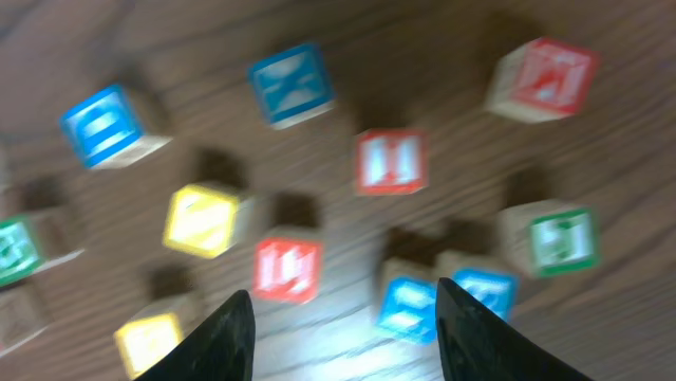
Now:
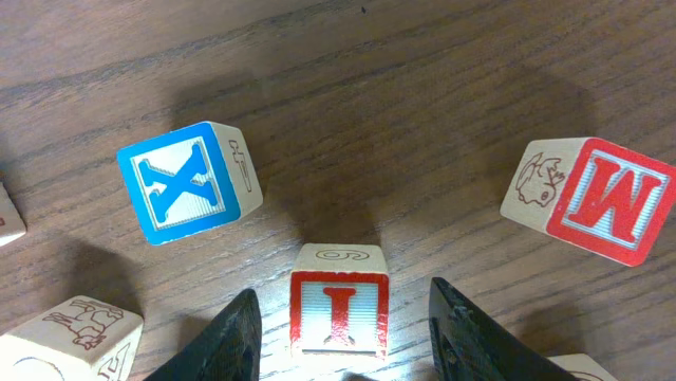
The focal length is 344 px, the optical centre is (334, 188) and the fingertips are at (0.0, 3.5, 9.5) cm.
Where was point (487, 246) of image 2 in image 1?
[480, 131]
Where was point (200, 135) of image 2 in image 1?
[304, 51]
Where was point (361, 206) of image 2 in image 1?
[400, 106]
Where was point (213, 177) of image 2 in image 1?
[312, 78]
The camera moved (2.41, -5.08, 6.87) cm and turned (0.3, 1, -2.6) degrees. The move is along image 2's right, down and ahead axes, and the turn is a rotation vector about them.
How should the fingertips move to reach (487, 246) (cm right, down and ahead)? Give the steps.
In image 1: (480, 131)
Lens distortion: small
With the camera's turn undone = (480, 131) rotated by (-0.3, -1, 2.6) degrees = (475, 140)
Disparity in y = 140 - 246 = -106 px
Pixels from centre = 140 - 188 = -48 px
Depth = (focal length * move down - pixels from centre * move ahead) / disparity = (344 * (-5.08) - (-48) * 6.87) / (-106) = (-1747.52 - (-329.76)) / (-106) = -1417.76 / (-106) = 13.4 cm
Right of the camera = (x - centre x) * depth / focal length = (487 - 334) * 13.4 / 344 = 6.0 cm
Down from the camera = (y - centre y) * depth / focal length = (246 - 188) * 13.4 / 344 = 2.3 cm
From the fingertips = (right, down, depth) - fingertips = (6.0, 2.3, 13.4) - (0.0, 3.5, 9.5) = (6.0, -1.2, 3.9) cm
Between the fingers? no
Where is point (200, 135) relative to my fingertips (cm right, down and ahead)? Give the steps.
In image 1: (304, 51)
Lens distortion: small
With the camera's turn undone = (304, 51) rotated by (-0.3, -1, 2.6) degrees = (304, 52)
Disparity in x = 304 - 200 = 104 px
Pixels from centre = 304 - 334 = -30 px
Depth = (focal length * move right - pixels from centre * move ahead) / disparity = (344 * 2.41 - (-30) * 6.87) / 104 = (829.04 - (-206.1)) / 104 = 1035.14 / 104 = 10.0 cm
Right of the camera = (x - centre x) * depth / focal length = (200 - 334) * 10.0 / 344 = -3.9 cm
Down from the camera = (y - centre y) * depth / focal length = (135 - 188) * 10.0 / 344 = -1.5 cm
From the fingertips = (right, down, depth) - fingertips = (-3.9, -1.5, 10.0) - (0.0, 3.5, 9.5) = (-3.9, -5.0, 0.5) cm
Between the fingers? no
